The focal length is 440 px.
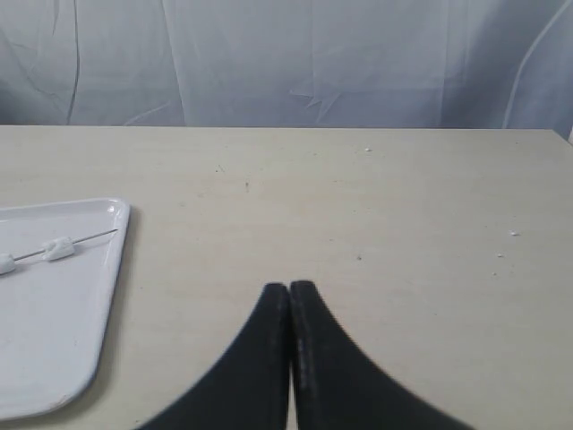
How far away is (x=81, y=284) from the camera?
388 millimetres

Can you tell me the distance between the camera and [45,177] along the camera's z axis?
56.0 centimetres

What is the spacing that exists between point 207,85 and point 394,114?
34.1cm

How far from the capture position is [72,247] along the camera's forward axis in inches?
16.80

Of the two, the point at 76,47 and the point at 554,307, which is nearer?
the point at 554,307

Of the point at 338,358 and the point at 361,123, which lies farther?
the point at 361,123

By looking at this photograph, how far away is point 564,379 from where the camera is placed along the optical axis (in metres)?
0.303

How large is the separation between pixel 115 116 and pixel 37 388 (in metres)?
0.671

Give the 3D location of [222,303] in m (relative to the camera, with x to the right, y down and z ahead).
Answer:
(-0.052, 0.089, 0.369)

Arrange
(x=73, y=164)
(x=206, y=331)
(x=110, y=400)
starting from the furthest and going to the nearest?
(x=73, y=164) > (x=206, y=331) > (x=110, y=400)

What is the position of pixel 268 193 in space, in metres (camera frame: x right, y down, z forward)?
(-0.020, -0.003, 0.518)

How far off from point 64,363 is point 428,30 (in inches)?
25.71

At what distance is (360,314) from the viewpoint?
0.356 metres

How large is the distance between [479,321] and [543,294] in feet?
0.228

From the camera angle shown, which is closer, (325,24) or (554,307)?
(554,307)

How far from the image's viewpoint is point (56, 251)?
0.423 meters

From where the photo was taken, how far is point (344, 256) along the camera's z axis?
41.8 centimetres

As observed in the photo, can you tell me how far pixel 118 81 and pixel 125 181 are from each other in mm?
375

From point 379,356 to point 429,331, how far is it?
0.048 metres

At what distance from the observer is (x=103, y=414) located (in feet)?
0.945

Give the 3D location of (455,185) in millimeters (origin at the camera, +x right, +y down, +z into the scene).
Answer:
(201, -12, 525)

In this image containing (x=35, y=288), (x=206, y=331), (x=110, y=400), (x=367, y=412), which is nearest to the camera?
(x=367, y=412)

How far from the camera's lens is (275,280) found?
1.284 feet
